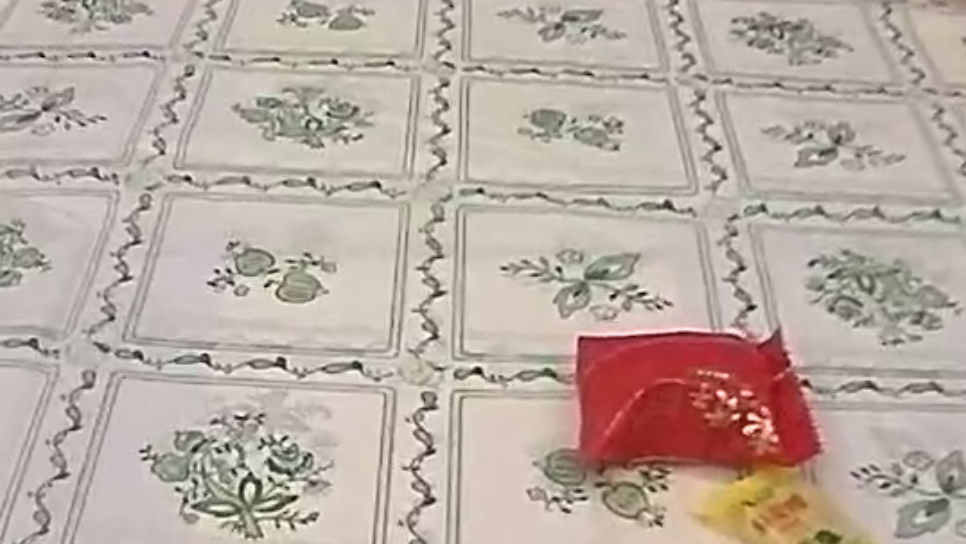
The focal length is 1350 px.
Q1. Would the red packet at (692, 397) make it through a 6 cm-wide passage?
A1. yes

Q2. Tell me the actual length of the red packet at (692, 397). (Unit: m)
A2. approx. 0.064 m

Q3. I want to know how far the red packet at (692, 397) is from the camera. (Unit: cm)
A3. approx. 35.8 cm

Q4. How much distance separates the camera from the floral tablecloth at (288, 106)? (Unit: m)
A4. approx. 0.504 m

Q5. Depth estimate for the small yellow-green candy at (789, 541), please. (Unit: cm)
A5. approx. 33.8 cm

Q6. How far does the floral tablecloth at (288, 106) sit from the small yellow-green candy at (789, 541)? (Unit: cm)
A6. approx. 26.2 cm

